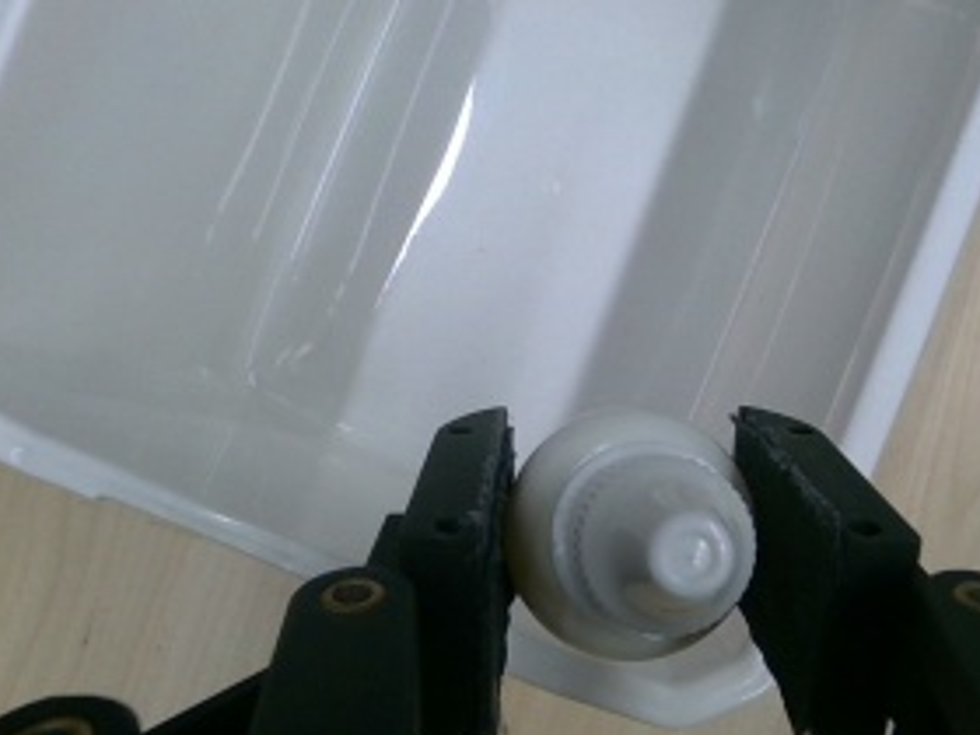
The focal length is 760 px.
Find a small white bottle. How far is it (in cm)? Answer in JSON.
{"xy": [631, 544], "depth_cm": 8.1}
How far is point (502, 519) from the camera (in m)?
0.091
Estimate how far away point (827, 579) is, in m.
0.076
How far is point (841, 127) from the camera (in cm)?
26.0
